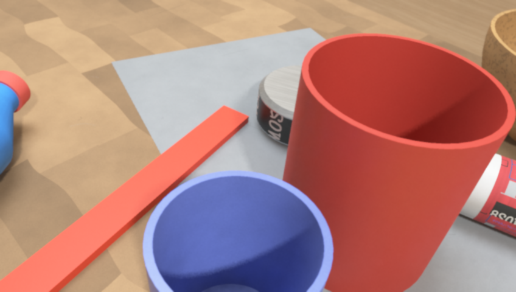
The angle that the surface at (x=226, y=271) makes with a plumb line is 4 degrees.
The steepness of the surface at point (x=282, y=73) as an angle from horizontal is 0 degrees.
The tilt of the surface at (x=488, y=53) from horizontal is 79 degrees.
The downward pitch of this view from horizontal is 41 degrees.
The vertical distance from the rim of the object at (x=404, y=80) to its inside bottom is 5 in.
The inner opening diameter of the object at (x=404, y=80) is 4 in.
